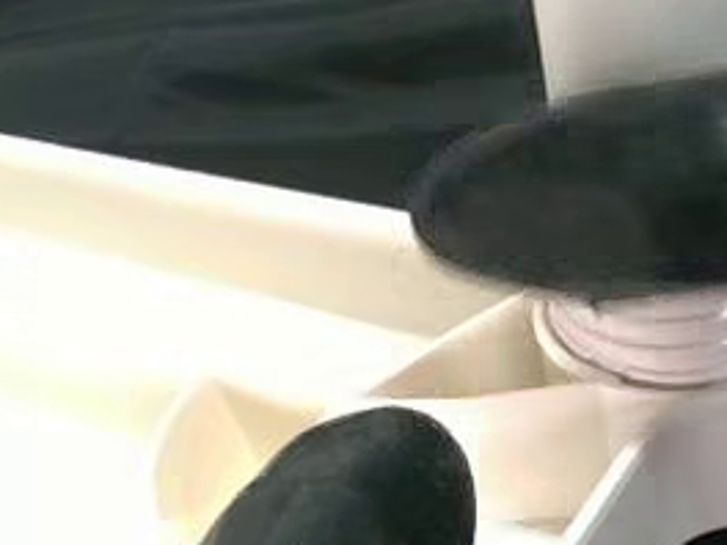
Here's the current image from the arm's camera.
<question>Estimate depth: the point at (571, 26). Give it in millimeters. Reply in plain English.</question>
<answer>The depth of the point at (571, 26) is 163 mm.</answer>
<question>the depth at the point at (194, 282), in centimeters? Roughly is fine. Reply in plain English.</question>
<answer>In this image, the depth of the point at (194, 282) is roughly 26 cm.</answer>
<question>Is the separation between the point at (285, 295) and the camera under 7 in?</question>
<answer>no</answer>
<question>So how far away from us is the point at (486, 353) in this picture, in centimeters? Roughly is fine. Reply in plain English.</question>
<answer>Seen from the camera, the point at (486, 353) lies at a depth of 21 cm.</answer>
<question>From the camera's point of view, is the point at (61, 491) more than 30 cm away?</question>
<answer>no</answer>
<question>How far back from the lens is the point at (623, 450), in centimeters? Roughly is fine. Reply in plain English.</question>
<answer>The point at (623, 450) sits 18 cm from the camera.</answer>
